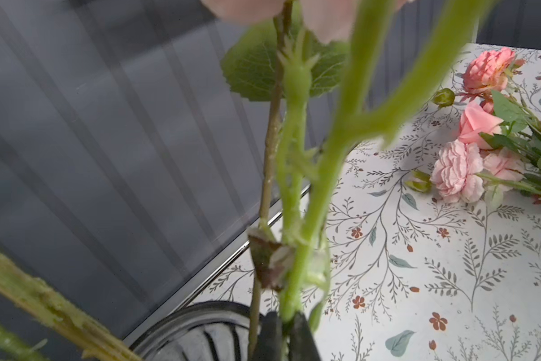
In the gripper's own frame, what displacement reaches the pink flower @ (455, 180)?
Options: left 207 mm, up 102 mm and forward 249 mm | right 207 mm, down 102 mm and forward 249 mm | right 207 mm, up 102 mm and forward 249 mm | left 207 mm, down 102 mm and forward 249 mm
right 207 mm, down 102 mm and forward 249 mm
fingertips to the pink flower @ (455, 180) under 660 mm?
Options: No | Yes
Yes
